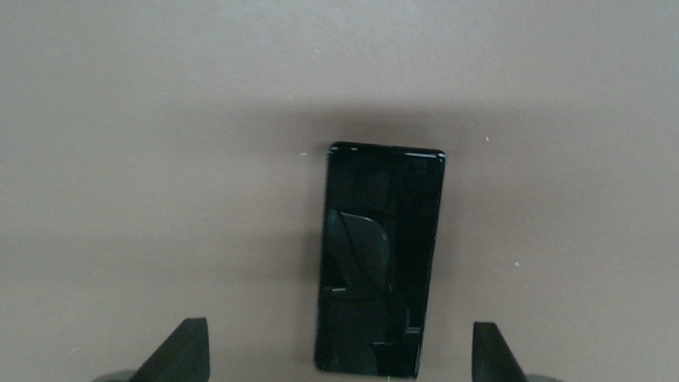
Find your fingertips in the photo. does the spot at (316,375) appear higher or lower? Lower.
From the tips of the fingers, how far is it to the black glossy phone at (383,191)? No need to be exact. 115 mm.
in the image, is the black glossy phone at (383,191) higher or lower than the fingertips Higher.
